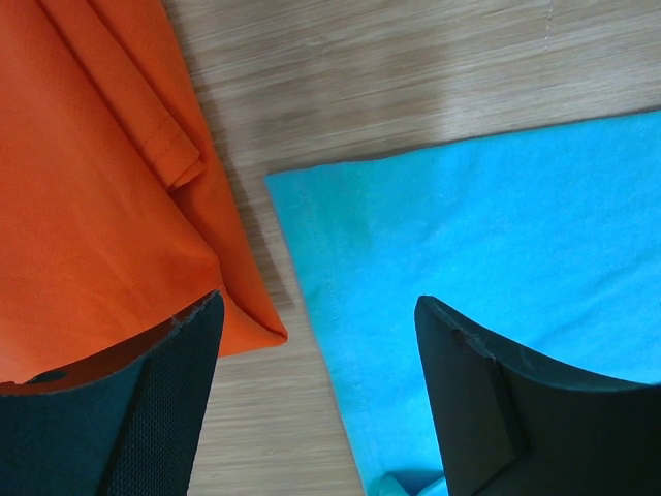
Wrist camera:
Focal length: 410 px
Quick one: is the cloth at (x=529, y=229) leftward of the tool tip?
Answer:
No.
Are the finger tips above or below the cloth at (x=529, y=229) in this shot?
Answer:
In the shot, the finger tips are below the cloth at (x=529, y=229).
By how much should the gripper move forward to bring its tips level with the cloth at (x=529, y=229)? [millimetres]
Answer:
Looks like 36 millimetres.
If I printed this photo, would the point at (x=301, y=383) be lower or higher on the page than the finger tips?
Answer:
The point at (x=301, y=383) is lower in the photo.
